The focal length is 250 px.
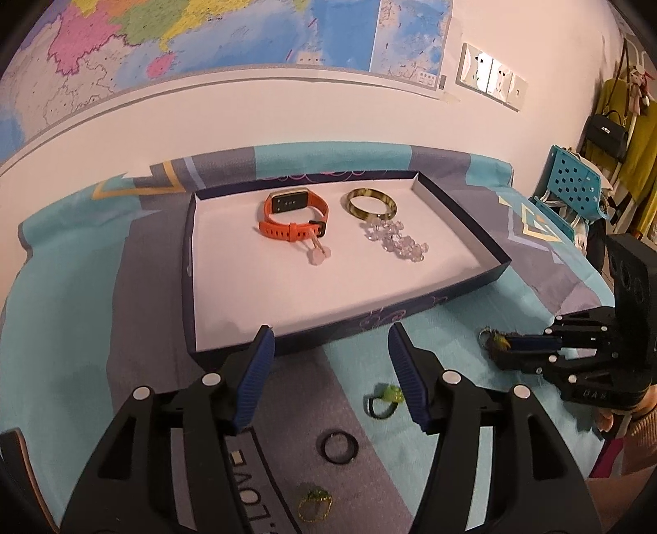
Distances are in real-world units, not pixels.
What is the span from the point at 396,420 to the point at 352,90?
0.379 m

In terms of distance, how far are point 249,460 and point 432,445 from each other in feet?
0.377

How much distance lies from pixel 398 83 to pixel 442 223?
0.227m

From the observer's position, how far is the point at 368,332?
181 mm

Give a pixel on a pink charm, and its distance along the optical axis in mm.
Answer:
[318,251], 229 mm

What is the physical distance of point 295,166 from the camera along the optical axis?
12.70 inches

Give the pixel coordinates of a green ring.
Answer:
(386, 398)

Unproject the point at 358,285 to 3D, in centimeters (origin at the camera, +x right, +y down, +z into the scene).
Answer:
(2.3, 1.7, 21.0)

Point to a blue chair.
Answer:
(575,185)

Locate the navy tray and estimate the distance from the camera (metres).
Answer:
(369, 320), 0.166 metres

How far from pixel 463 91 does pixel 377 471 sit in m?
0.542

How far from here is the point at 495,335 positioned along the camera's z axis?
0.581 feet

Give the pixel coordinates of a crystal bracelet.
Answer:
(393, 242)

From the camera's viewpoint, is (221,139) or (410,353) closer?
(410,353)

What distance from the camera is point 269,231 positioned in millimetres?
229

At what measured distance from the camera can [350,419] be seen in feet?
0.445

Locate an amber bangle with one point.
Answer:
[372,201]

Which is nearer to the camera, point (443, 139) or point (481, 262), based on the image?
point (481, 262)

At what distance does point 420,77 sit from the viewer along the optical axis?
30.1cm

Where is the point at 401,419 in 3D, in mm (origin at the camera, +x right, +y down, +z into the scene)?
(46, 100, 137)

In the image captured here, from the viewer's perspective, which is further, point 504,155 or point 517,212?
point 504,155

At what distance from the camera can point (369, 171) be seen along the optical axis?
30.2cm

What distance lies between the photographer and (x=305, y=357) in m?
0.163
